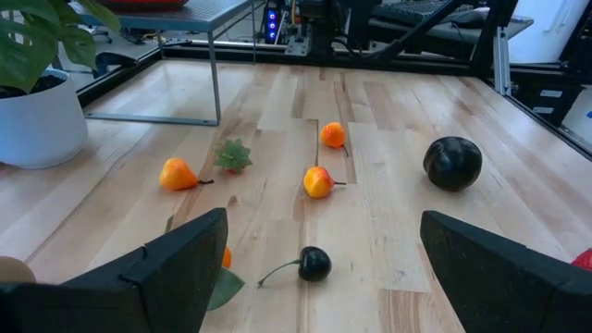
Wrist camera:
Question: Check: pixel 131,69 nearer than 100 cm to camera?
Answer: yes

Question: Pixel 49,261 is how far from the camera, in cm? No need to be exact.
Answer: 23 cm

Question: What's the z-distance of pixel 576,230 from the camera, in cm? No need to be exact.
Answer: 28 cm

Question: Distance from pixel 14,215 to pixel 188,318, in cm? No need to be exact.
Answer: 29 cm

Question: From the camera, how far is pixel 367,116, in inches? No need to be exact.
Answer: 18 in

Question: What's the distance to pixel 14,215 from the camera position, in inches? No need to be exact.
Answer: 10 in

